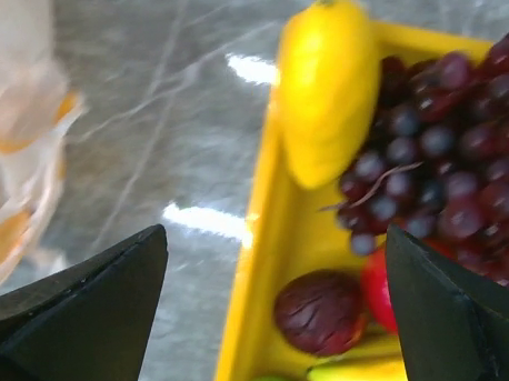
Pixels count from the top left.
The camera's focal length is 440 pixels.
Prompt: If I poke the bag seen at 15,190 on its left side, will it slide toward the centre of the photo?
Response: Yes

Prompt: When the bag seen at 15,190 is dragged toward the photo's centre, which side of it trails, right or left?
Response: Left

